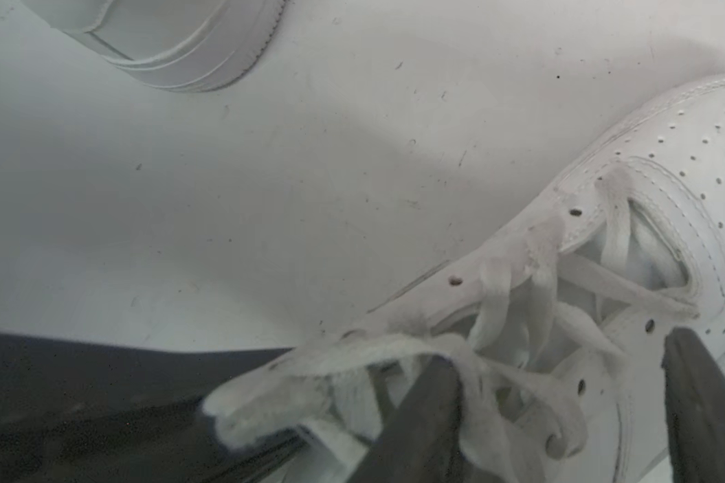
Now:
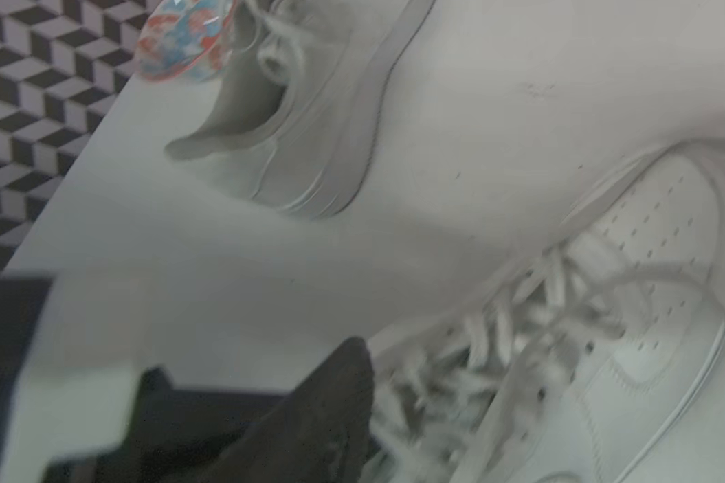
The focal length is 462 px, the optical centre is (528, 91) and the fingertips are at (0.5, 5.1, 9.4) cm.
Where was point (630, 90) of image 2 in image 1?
[621, 0]
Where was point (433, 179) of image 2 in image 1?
[363, 66]
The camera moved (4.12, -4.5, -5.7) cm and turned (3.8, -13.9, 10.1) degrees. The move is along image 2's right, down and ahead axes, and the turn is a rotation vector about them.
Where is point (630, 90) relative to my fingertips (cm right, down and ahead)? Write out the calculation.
Same point in image 1: (621, 0)
Lens distortion: small
With the camera's turn undone = (621, 0) rotated by (-3.8, 13.9, -10.1) degrees = (727, -1)
Shift in x = 727 − 630 = 97 px
Pixels from centre = 727 − 528 = 199 px
Depth = (focal length × move right − pixels from centre × move ahead) ÷ shift = (462 × 4.12 − 199 × (-5.7)) ÷ 97 = (1903.44 − (-1134.3)) ÷ 97 = 3037.74 ÷ 97 = 31.3 cm
Right of the camera = (x − centre x) × depth ÷ focal length = (630 − 528) × 31.3 ÷ 462 = 6.9 cm
Down from the camera = (y − centre y) × depth ÷ focal length = (90 − 91) × 31.3 ÷ 462 = -0.1 cm
From the fingertips = (right, down, depth) − fingertips = (6.9, -0.1, 31.3) − (0.5, 5.1, 9.4) = (6.4, -5.2, 21.9) cm
Between the fingers? no
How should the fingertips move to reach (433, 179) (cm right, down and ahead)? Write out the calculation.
Same point in image 1: (363, 66)
Lens distortion: small, but non-square pixels can throw off triangulation
Estimated depth ≈ 33.2 cm
Right of the camera ≈ -6.9 cm
Down from the camera ≈ 5.9 cm
From the fingertips = (right, down, depth) − fingertips = (-6.9, 5.9, 33.2) − (0.5, 5.1, 9.4) = (-7.4, 0.8, 23.8) cm
Between the fingers? no
